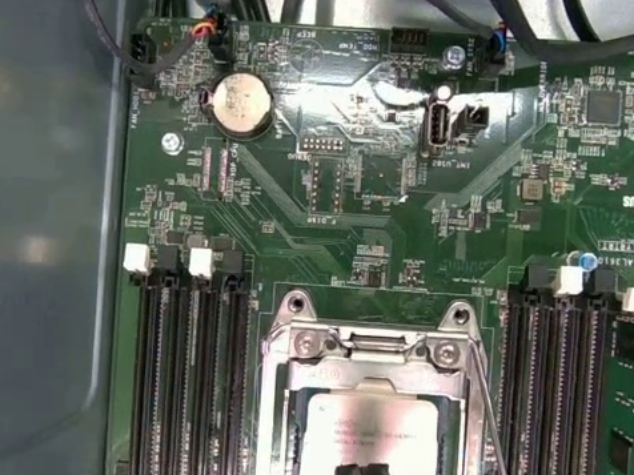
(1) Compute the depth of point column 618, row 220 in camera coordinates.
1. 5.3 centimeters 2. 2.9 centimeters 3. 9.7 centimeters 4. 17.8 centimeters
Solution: 4
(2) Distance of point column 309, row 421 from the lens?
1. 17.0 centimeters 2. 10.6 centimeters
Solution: 1
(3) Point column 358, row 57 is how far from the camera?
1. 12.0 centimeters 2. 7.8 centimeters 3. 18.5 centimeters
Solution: 3
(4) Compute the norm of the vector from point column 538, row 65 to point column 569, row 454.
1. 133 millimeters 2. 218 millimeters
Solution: 1
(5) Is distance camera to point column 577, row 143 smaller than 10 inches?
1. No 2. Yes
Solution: 2
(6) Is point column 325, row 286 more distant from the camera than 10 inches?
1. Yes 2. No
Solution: 2
